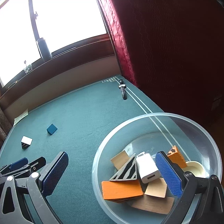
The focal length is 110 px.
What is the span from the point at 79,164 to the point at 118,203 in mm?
115

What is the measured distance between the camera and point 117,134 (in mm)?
208

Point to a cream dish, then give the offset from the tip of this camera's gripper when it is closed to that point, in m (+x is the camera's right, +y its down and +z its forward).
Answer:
(195, 169), offset (0.136, 0.043, -0.012)

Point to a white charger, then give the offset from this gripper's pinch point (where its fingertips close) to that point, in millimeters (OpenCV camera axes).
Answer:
(148, 168), offset (50, 32, 5)

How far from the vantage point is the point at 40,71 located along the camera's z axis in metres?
0.530

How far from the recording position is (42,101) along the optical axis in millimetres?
618

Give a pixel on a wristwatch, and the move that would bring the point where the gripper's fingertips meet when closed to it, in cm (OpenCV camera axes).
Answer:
[122, 89], offset (3.9, -13.2, 26.7)

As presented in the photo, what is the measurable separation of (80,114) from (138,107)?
0.194 m

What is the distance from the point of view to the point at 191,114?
0.606 metres

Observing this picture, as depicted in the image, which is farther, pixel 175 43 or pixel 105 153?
pixel 175 43

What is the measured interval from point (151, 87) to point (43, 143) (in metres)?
0.484

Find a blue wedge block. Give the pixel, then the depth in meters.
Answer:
[52,129], 0.311 meters

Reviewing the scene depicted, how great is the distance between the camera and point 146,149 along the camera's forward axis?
0.193m

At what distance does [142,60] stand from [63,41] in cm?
58.3

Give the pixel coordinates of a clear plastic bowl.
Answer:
[160,119]

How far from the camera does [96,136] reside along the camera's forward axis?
0.254 m

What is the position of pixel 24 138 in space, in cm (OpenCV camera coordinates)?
(-32.5, 9.0, 28.7)

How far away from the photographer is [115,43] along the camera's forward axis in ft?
1.495

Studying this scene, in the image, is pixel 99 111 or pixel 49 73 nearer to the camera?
pixel 99 111

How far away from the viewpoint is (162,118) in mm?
218

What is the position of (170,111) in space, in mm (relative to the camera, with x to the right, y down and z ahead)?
(334, -9, 540)

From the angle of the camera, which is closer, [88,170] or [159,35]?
[88,170]
